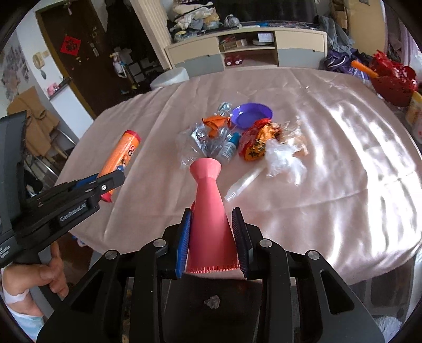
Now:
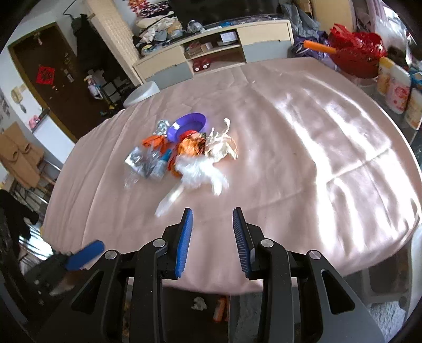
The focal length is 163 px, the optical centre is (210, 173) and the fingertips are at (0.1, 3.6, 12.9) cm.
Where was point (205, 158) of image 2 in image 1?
[288, 148]
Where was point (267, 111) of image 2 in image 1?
[326, 118]
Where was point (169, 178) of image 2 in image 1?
[237, 162]
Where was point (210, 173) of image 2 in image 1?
[291, 163]
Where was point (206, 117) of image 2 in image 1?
[271, 110]
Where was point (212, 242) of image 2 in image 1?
[290, 230]
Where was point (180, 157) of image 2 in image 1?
[270, 142]
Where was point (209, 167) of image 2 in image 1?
[291, 157]
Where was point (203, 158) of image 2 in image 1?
[286, 148]
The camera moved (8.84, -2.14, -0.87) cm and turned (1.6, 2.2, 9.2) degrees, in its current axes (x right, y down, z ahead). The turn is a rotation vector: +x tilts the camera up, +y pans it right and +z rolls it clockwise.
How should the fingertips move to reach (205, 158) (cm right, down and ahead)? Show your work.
Match in image 1: (288, 148)
Lens distortion: too large to triangulate
Depth: about 20.0 cm
Right of the camera = (x - centre x) * depth / focal length = (205 - 210) * 20.0 / 163 = -0.6 cm
Down from the camera = (y - centre y) * depth / focal length = (158 - 173) * 20.0 / 163 = -1.8 cm
From the fingertips = (right, down, depth) - fingertips = (-0.6, -1.8, 20.0) - (0.1, 3.6, 12.9) = (-0.7, -5.4, 7.1) cm
Would closing now pinch that exact spot? no
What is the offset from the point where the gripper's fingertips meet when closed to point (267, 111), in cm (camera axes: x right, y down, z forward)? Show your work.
Match in image 1: (326, 118)
Lens distortion: too large to triangulate
Depth: about 25.3 cm
Right of the camera: about 9.7 cm
Down from the camera: about -10.6 cm
From the fingertips = (right, down, depth) - fingertips = (9.7, -10.6, 25.3) - (0.1, 3.6, 12.9) = (9.6, -14.2, 12.4) cm
Would closing now pinch that exact spot? no
